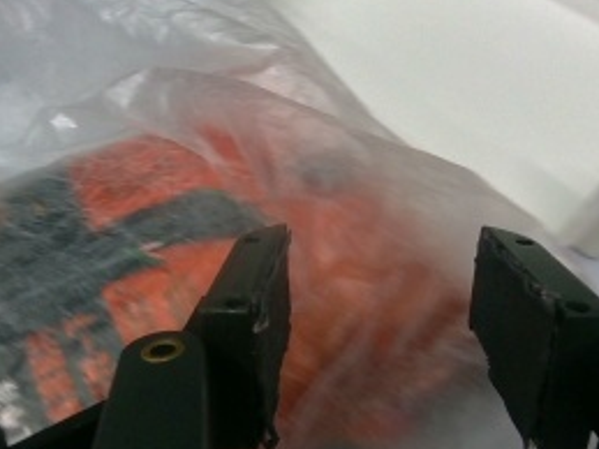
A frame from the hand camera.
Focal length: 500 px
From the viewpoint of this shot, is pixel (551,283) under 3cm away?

nope

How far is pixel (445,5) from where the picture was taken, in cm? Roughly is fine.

32cm

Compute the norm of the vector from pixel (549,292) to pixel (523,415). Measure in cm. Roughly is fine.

2cm

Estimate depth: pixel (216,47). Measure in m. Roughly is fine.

0.29m

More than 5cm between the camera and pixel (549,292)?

yep

